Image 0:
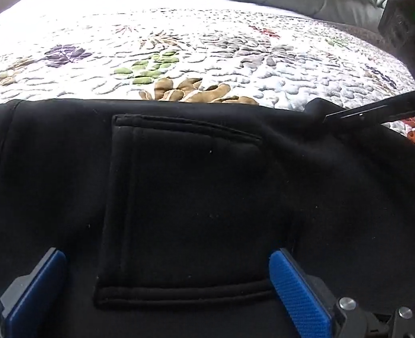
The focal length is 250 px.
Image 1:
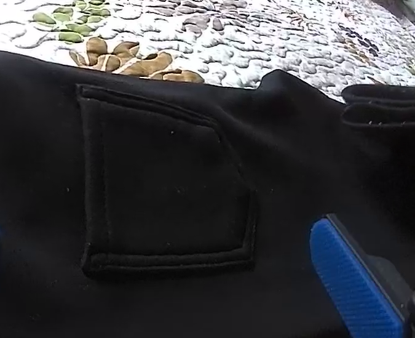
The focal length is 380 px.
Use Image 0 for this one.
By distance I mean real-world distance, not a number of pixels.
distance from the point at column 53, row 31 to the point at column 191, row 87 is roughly 14.4 inches
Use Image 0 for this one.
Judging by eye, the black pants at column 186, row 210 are 4.2 inches from the camera.
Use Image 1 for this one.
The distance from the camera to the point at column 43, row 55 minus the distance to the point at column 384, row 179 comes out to -1.6 inches.
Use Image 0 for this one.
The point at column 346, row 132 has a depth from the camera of 7.7 inches.
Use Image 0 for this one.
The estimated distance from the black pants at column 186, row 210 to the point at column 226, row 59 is 9.8 inches.
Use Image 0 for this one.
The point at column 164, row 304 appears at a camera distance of 3.4 inches.
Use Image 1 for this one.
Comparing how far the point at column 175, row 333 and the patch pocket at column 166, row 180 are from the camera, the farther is the patch pocket at column 166, row 180.
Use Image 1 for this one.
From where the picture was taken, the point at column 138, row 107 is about 7.9 inches away.
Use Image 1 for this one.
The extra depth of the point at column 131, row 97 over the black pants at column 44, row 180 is 2.0 inches.
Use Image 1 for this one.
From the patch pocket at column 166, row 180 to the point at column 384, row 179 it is 7.8 inches.
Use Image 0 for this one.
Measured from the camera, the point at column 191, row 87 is 9.3 inches away.
